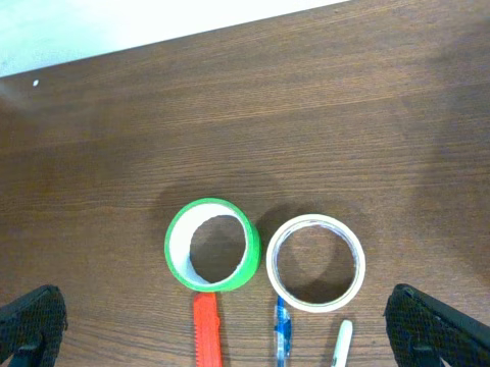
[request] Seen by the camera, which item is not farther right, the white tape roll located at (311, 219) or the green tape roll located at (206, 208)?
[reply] the green tape roll
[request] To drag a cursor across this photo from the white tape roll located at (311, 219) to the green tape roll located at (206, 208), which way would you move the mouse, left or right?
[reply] left
